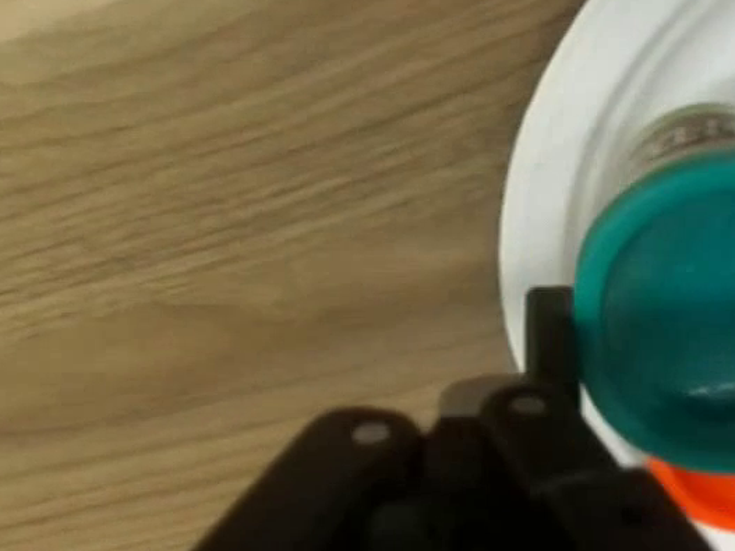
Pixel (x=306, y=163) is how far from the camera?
The camera is 25.9 cm from pixel (x=306, y=163).
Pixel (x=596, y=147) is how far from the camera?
The camera is 22.7 cm from pixel (x=596, y=147).
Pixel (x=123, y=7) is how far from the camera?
The camera is 24.7 cm from pixel (x=123, y=7).
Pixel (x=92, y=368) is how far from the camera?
The camera is 30.2 cm from pixel (x=92, y=368).
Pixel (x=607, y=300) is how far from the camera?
The camera is 15.6 cm from pixel (x=607, y=300).
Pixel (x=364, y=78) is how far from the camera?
The camera is 24.5 cm from pixel (x=364, y=78).
